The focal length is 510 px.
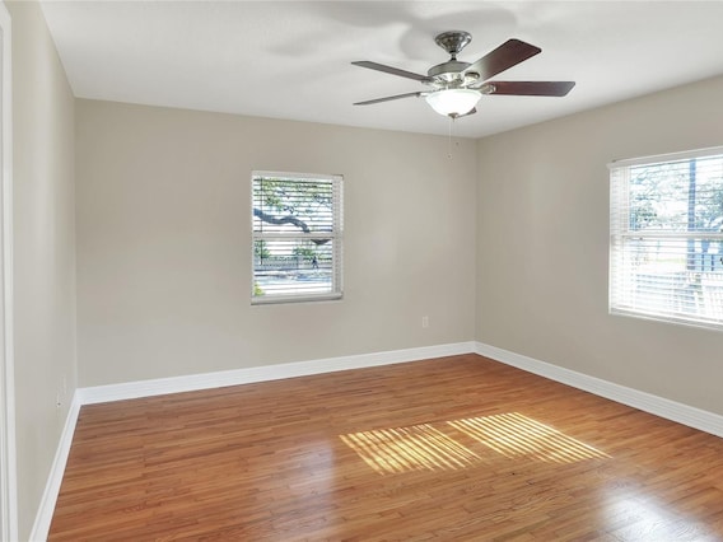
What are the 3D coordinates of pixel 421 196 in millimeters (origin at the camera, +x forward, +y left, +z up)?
(5441, -652, 801)

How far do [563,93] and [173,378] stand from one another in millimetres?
3708

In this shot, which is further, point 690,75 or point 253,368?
point 253,368

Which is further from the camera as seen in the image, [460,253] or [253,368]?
[460,253]

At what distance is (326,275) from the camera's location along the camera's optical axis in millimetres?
5067

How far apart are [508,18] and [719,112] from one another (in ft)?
6.16

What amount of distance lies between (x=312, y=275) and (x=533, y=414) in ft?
7.80

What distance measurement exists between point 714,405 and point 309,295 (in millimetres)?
3377

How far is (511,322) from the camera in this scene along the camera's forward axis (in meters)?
5.33

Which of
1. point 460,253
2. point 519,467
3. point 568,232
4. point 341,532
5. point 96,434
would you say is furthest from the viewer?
point 460,253

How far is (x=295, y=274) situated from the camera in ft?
16.1

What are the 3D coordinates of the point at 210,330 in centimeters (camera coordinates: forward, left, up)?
(452, 134, -52)

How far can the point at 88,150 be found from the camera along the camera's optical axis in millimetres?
4052

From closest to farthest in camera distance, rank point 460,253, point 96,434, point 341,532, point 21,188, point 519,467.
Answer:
point 21,188
point 341,532
point 519,467
point 96,434
point 460,253

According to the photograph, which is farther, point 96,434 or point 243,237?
point 243,237

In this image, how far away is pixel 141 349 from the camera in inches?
169

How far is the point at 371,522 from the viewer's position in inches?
94.4

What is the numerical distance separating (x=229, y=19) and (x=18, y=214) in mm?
1373

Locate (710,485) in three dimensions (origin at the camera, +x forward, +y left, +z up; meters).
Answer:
(2.71, -1.89, -1.16)

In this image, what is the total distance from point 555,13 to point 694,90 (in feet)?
5.70

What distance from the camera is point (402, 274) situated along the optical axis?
5391 mm

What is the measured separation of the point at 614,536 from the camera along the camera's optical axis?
225 centimetres

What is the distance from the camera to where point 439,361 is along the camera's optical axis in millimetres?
5410
